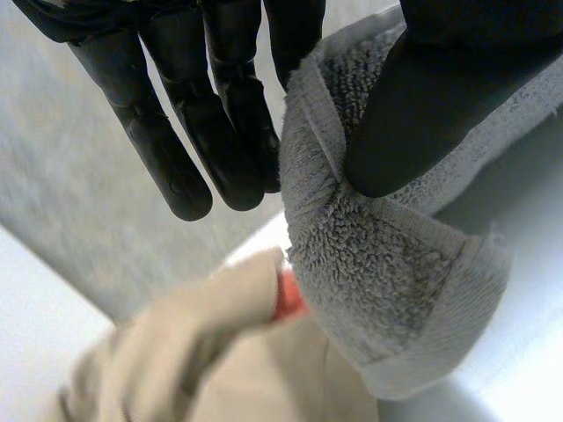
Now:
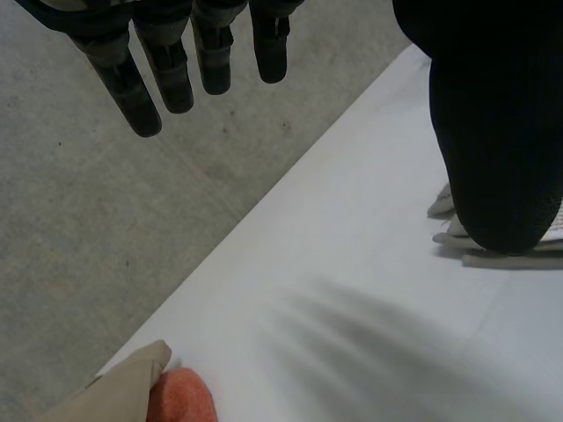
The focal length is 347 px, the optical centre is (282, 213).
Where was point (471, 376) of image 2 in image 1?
out of view
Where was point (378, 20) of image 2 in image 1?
out of view
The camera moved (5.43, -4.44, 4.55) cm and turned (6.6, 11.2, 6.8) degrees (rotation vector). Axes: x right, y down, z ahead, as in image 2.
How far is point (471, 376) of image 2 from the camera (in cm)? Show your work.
In image 1: out of view, so can't triangulate
Depth ≈ 19.0 cm
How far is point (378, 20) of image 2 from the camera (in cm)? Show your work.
In image 1: out of view, so can't triangulate
Depth ≈ 85.4 cm
